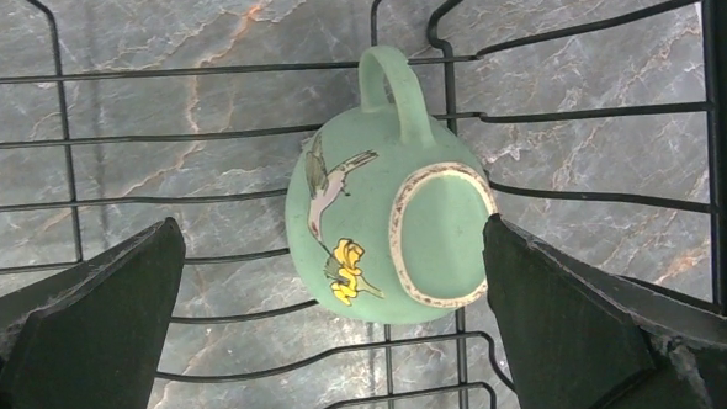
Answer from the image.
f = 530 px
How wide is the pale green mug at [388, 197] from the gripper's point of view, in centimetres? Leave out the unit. 8.2
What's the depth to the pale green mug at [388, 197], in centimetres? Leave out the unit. 17.4
